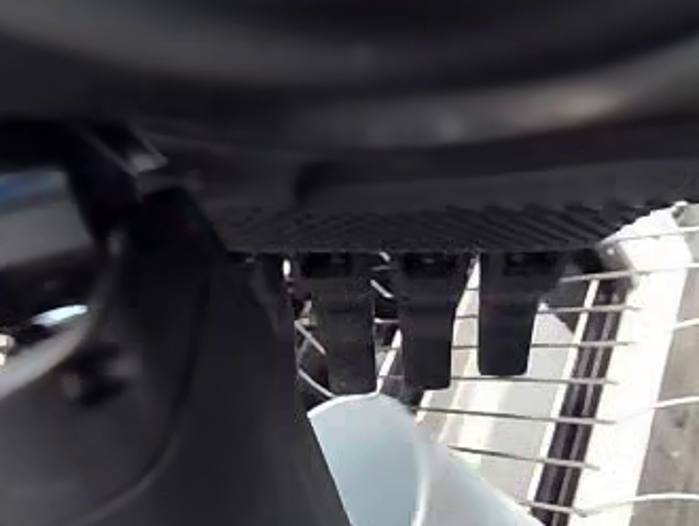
Give me the range from the camera to point column 32, row 185. I need it in metres. Return JSON.
Answer: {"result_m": 0.054}
Estimate the true distance between point column 231, row 401 and point column 100, row 132. I need it in metres. Return JSON.
Answer: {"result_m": 0.026}
How far is point column 113, row 234 located from point column 346, row 213 in metres? Return JSON.
Answer: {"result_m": 0.025}
